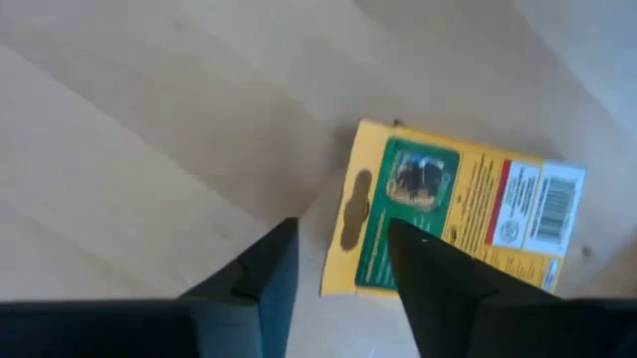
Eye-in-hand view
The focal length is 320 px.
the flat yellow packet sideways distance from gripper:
right 0.045 m
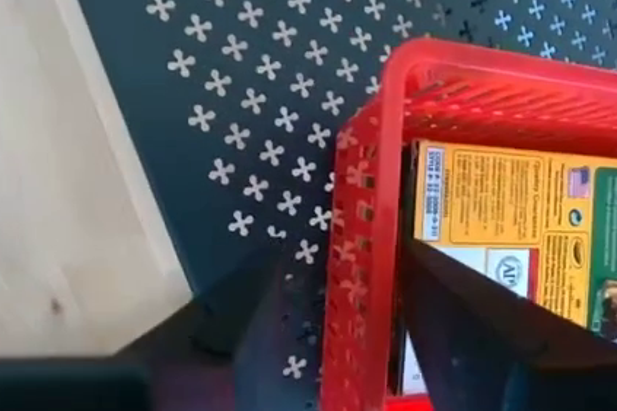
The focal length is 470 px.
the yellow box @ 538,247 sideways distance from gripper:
right 0.058 m
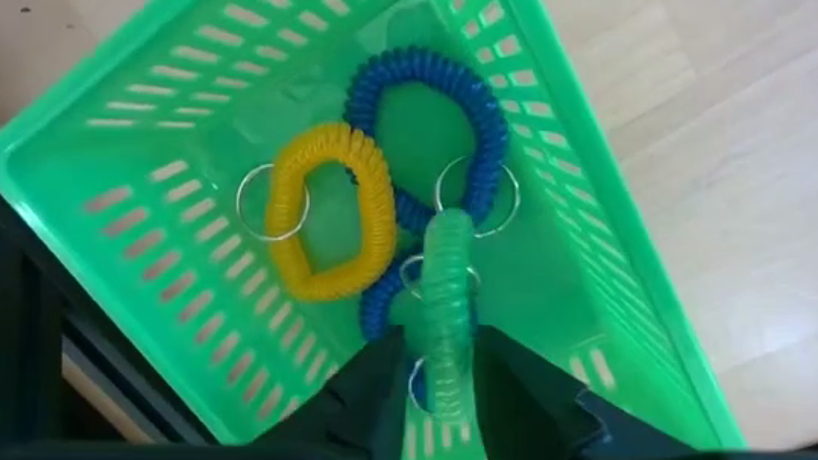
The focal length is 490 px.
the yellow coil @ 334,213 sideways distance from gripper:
left 0.029 m
